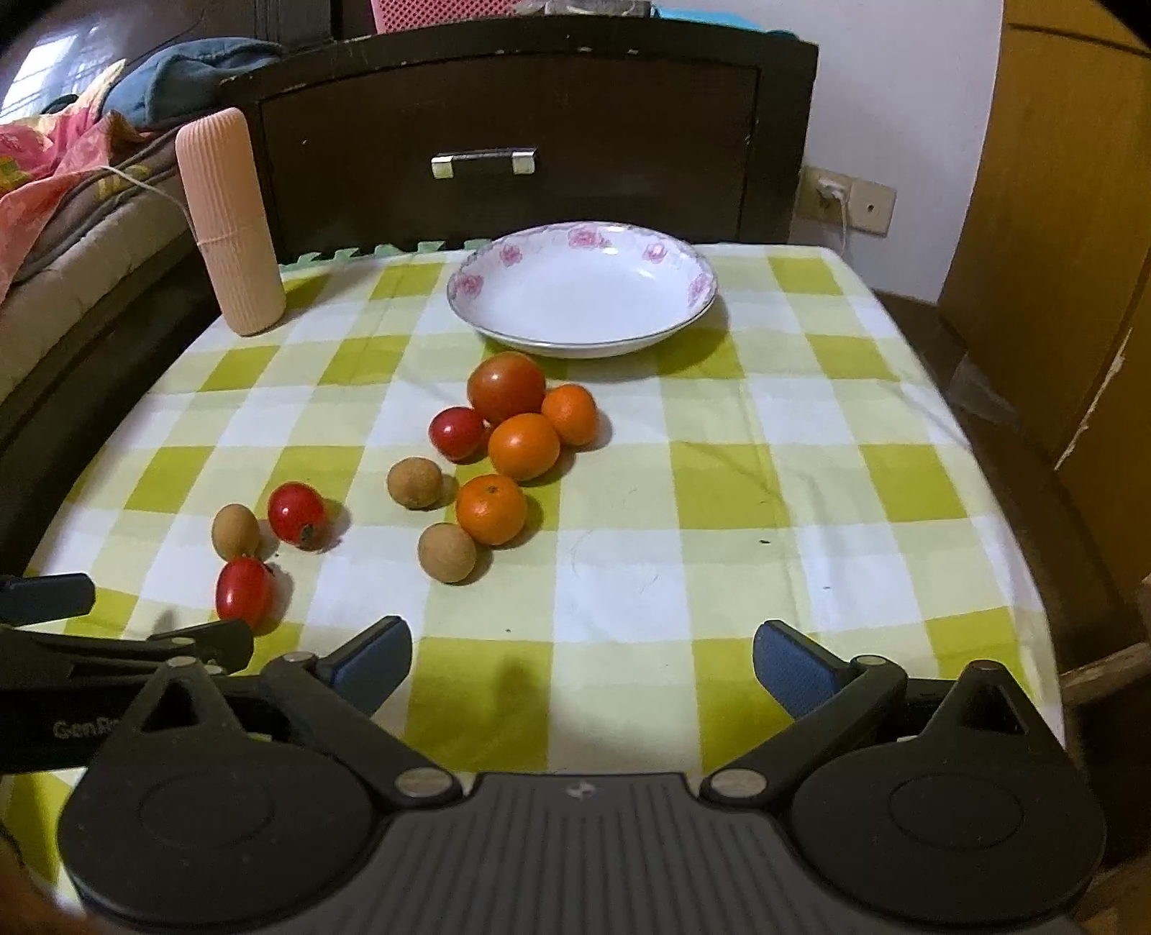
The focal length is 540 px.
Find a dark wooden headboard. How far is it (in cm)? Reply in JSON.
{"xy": [533, 137], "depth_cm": 38.4}
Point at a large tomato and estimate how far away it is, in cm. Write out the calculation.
Position in the image: (506, 385)
Edges: (467, 398), (544, 375)
Size in pixels = √((544 - 467)² + (398 - 375)²) = 80 px
Physical size ≈ 4.2 cm
Depth = focal length · physical size / size in pixels = 540 · 4.2 / 80 = 28.4 cm
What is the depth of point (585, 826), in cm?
5.0
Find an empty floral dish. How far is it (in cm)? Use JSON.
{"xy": [583, 299], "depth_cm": 37.2}
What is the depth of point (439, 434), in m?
0.27
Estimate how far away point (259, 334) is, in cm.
37.5
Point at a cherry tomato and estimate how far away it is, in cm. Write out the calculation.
Position in the image: (457, 432)
Edges: (438, 451), (477, 412)
Size in pixels = √((477 - 438)² + (451 - 412)²) = 55 px
Physical size ≈ 2.8 cm
Depth = focal length · physical size / size in pixels = 540 · 2.8 / 55 = 27.5 cm
